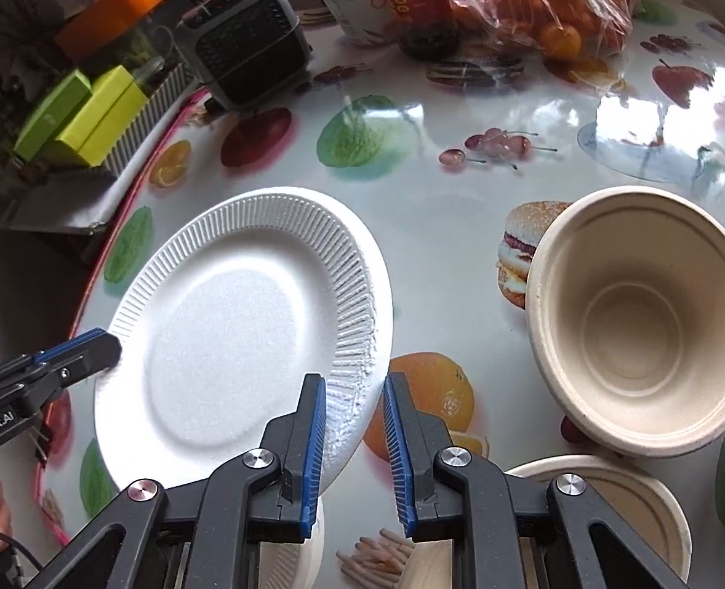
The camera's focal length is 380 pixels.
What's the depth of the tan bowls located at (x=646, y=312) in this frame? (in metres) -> 0.170 metres
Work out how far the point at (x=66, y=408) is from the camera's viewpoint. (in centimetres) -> 29.6 centimetres
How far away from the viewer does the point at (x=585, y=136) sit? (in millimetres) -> 232 millimetres
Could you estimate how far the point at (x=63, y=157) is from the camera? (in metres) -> 0.442 metres
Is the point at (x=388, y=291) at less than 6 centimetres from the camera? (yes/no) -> No
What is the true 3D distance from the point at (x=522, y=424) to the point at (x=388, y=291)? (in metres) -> 0.110 metres
